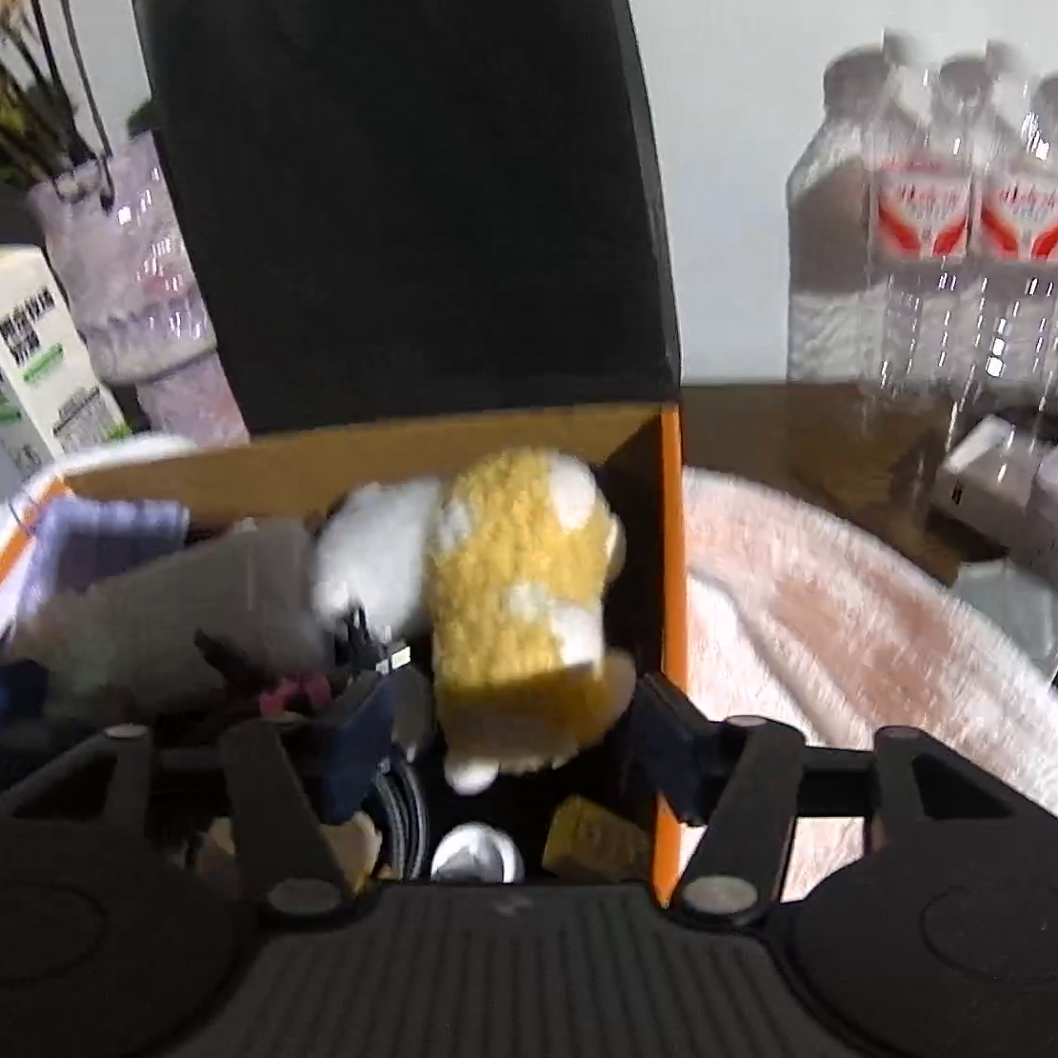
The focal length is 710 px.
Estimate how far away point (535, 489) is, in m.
0.209
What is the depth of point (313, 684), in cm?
20.8
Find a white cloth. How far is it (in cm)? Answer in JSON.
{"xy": [817, 630], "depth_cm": 23.6}
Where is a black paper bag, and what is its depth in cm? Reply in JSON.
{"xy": [405, 114], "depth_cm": 27.8}
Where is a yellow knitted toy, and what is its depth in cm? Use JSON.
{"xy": [526, 545], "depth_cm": 20.1}
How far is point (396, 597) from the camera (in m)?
0.226
